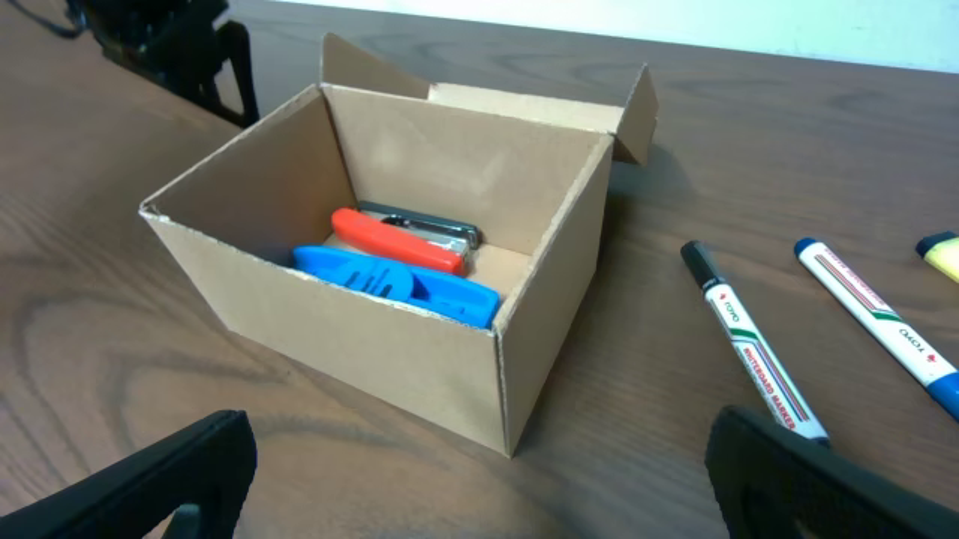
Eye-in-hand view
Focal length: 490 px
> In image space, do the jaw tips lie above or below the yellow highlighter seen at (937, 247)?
below
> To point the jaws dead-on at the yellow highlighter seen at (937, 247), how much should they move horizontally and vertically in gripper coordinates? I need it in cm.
26.9 to the right and 3.5 down
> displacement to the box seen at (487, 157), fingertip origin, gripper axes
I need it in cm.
0.6 to the right, 1.2 up and 20.9 forward
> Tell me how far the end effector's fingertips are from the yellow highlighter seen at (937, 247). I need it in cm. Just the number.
33.1
